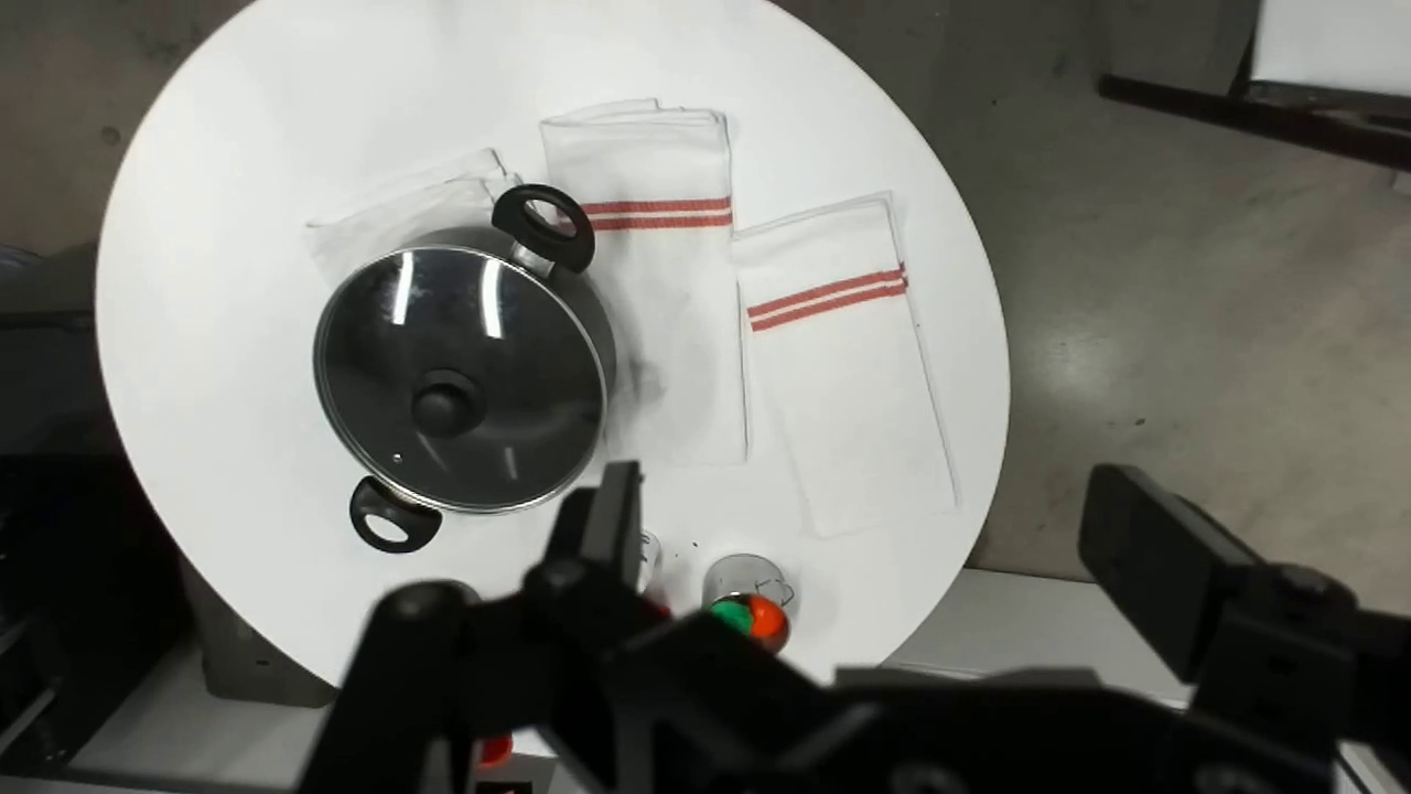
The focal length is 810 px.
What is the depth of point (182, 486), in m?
0.867
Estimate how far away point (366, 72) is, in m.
0.668
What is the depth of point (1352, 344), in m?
1.558
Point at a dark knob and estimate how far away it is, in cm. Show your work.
Position in the image: (448, 404)
Opposite edges: (411, 404), (483, 404)
Span in pixels = 483 - 411 = 72 px
True span ≈ 5.3 cm
Distance = focal length · true span / span in pixels = 810 · 5.3 / 72 = 59.6 cm
